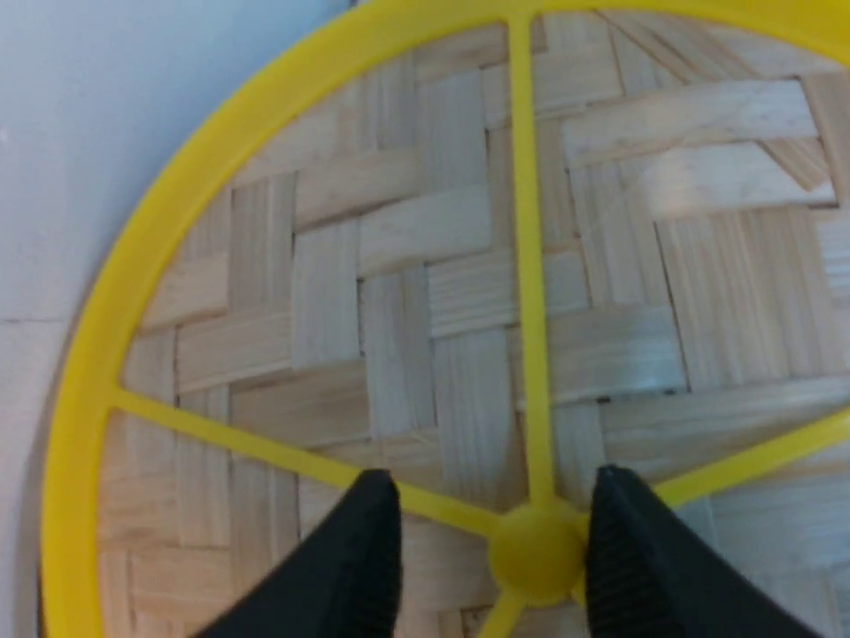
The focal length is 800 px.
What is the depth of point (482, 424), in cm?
13.2
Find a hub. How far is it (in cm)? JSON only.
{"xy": [537, 548], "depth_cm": 12.4}
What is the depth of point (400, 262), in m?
0.142
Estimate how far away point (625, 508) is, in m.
0.101
